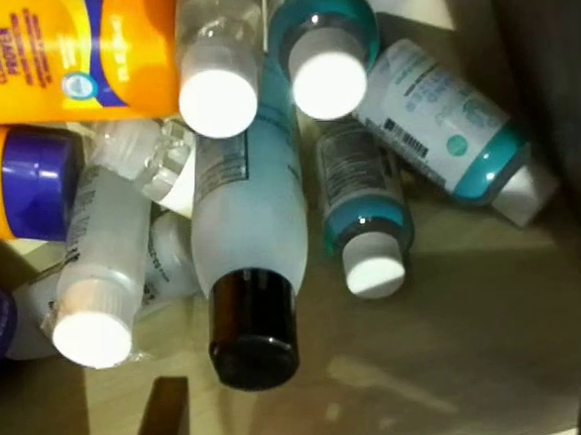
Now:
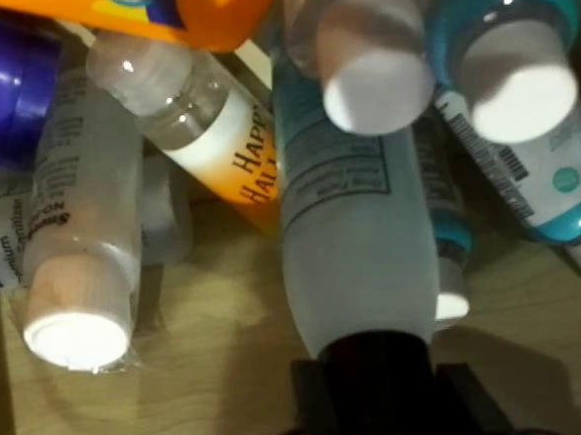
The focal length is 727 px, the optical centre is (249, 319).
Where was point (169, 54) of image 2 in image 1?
[137, 128]
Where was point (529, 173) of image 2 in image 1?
[429, 149]
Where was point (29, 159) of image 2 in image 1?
[64, 228]
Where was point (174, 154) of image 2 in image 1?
[164, 202]
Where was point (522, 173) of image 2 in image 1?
[424, 150]
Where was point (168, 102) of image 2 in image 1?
[145, 163]
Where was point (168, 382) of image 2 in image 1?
[197, 384]
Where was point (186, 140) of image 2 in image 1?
[167, 189]
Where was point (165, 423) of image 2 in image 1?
[194, 414]
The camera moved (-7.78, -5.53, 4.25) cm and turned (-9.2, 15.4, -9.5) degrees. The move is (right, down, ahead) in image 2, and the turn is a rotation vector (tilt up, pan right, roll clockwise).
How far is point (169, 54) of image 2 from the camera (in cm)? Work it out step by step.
In image 1: (137, 128)
Lens distortion: small
Corrected for the turn = (137, 128) rotated by (9.2, -15.4, 9.5) degrees = (-41, -61)
Shift in x = -41 − 169 = -210 px
Pixels from centre = -41 − 249 = -290 px
Depth = (focal length × move right − pixels from centre × move ahead) ÷ shift = (727 × (-7.78) − (-290) × 4.25) ÷ (-210) = (-5656.06 − (-1232.5)) ÷ (-210) = -4423.56 ÷ (-210) = 21.1 cm
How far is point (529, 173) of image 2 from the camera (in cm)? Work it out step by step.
In image 1: (429, 149)
Lens distortion: small
Corrected for the turn = (429, 149) rotated by (9.2, -15.4, 9.5) degrees = (270, 45)
Shift in x = 270 − 529 = -259 px
Pixels from centre = 270 − 249 = 21 px
Depth = (focal length × move right − pixels from centre × move ahead) ÷ shift = (727 × (-7.78) − 21 × 4.25) ÷ (-259) = (-5656.06 − 89.25) ÷ (-259) = -5745.31 ÷ (-259) = 22.2 cm
